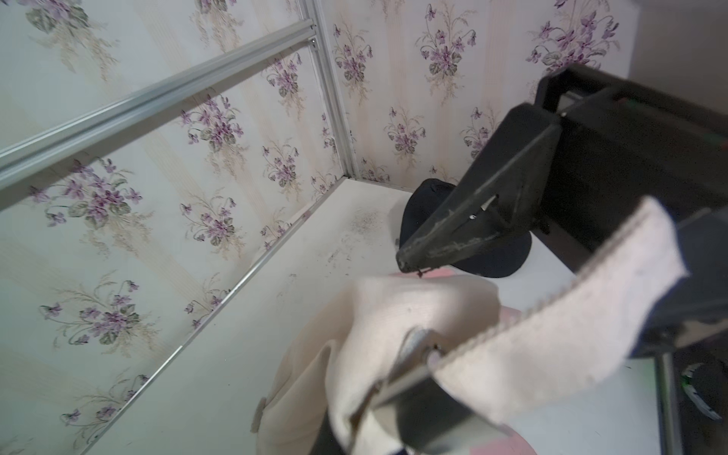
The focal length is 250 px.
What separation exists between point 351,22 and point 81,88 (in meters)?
0.516

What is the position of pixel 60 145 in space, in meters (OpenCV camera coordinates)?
(-0.394, -0.098, 0.336)

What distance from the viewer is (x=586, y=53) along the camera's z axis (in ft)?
1.403

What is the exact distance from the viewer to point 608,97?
3.55 inches

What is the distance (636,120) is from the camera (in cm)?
8.2

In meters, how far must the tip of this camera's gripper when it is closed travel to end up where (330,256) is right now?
0.528

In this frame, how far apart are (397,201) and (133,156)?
0.562 meters

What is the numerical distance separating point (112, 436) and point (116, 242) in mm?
313

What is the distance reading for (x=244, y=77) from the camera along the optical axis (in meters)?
0.551

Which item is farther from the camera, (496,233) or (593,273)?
(496,233)

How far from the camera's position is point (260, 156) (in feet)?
2.069

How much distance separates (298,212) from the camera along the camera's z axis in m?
0.777

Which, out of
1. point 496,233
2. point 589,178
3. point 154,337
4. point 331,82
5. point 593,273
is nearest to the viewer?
point 593,273

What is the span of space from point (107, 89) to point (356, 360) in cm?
54.9

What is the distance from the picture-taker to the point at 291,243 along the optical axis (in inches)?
26.70

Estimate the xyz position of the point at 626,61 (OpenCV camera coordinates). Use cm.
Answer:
(42.9, -24.5, 40.9)

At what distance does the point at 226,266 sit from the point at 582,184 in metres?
0.670

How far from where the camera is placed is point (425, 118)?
64.7 centimetres

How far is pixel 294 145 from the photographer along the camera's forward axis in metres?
0.703

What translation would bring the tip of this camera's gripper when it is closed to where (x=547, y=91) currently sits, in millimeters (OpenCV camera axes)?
(80, -103, 13)

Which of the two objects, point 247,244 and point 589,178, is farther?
point 247,244

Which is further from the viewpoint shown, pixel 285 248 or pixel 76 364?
pixel 285 248

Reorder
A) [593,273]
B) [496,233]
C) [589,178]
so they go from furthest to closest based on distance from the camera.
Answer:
[496,233] → [589,178] → [593,273]

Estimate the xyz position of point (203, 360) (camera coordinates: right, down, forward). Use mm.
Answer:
(-305, 249, 499)

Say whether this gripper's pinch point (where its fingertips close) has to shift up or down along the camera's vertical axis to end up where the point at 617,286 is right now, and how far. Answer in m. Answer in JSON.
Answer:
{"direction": "up", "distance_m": 0.039}

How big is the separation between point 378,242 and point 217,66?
46.2cm

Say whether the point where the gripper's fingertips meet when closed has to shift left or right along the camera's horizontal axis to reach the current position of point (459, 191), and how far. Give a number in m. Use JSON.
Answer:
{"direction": "right", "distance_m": 0.041}
